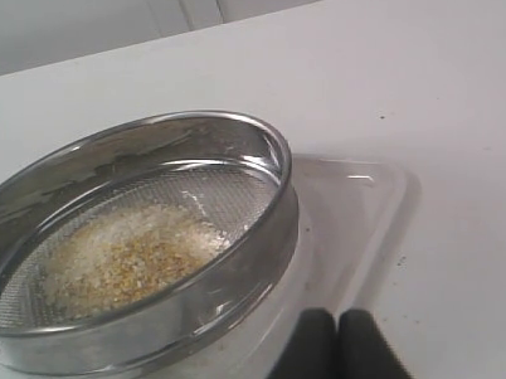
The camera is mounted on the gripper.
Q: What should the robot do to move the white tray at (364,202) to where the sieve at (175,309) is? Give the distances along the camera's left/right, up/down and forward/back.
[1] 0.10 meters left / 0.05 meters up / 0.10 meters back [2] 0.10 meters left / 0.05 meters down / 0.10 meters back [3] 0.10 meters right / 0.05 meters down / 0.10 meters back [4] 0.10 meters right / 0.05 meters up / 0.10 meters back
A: 2
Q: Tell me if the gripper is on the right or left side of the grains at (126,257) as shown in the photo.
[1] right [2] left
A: 1
